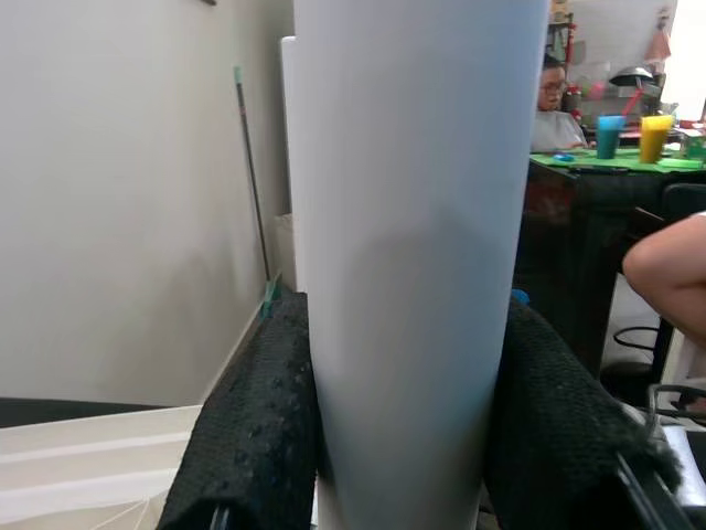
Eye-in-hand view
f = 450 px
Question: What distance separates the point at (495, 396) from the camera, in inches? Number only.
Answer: 2.8

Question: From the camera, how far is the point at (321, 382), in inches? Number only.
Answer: 2.7

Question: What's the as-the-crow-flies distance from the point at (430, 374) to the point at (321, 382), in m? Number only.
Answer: 0.017

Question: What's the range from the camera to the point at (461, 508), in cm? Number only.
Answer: 7.5

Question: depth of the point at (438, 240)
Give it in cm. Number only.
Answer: 5.7

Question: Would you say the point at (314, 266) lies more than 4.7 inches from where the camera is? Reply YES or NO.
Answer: NO

